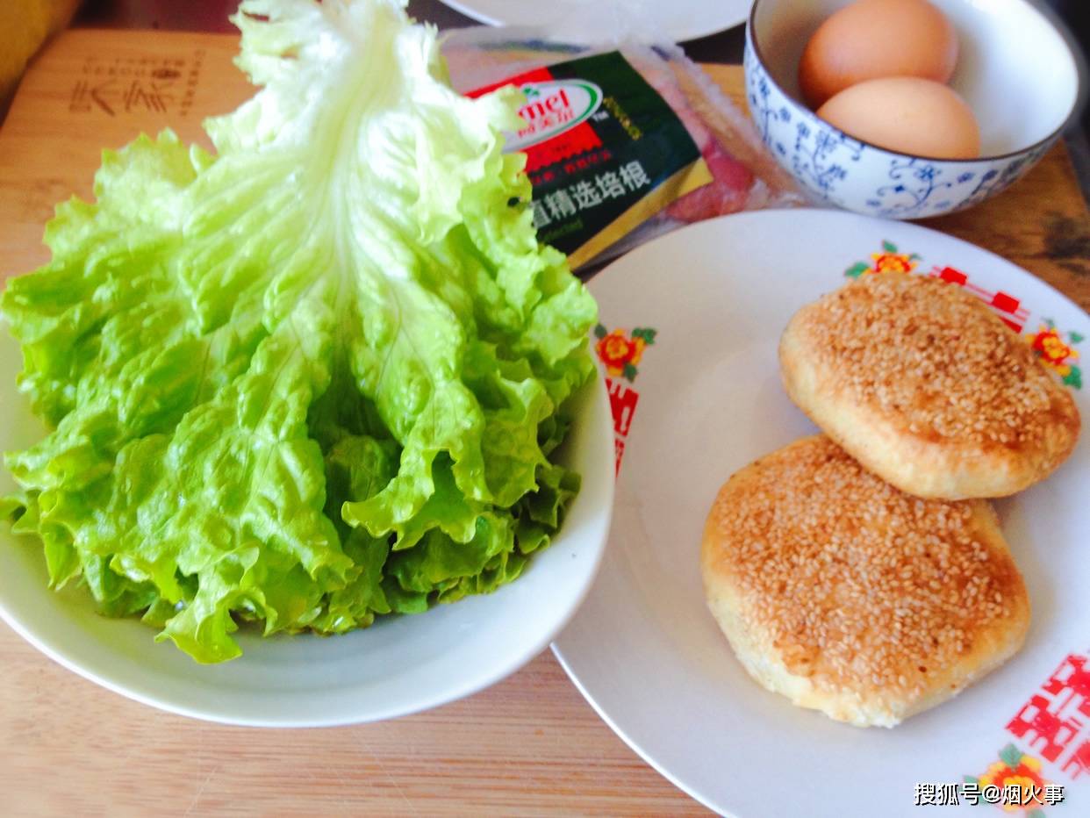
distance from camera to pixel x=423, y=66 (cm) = 34.4
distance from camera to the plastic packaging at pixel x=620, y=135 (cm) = 46.4
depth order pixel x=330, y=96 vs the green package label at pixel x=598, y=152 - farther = green package label at pixel x=598, y=152
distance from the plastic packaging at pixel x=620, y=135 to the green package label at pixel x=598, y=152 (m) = 0.012
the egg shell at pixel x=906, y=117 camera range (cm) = 41.5
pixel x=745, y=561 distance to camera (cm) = 36.8
